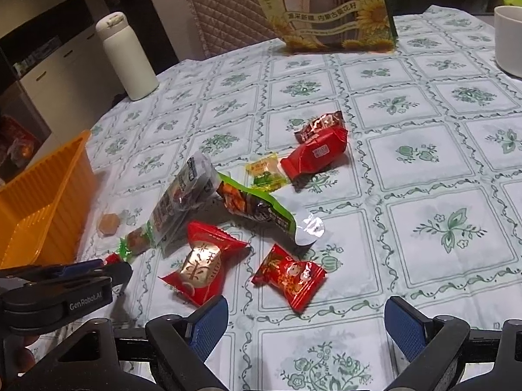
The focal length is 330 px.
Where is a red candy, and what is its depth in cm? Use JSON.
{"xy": [291, 277], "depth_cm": 21.1}
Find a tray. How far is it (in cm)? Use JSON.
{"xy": [39, 209], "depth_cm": 39.6}
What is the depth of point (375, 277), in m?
0.215
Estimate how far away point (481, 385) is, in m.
0.055
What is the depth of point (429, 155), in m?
0.274
